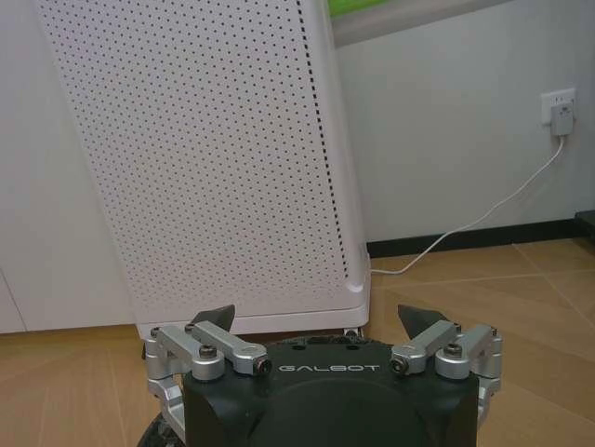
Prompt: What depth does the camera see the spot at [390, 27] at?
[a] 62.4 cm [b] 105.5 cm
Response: b

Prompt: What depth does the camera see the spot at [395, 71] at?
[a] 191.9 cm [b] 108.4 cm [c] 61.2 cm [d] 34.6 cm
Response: b

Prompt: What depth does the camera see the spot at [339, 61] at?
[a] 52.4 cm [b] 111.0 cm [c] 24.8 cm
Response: b

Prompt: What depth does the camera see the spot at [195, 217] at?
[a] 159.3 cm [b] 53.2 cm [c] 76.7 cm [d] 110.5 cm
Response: c

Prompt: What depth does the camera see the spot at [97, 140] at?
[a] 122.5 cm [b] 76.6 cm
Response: b

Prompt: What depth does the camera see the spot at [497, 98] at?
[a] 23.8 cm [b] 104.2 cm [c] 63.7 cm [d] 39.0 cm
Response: b

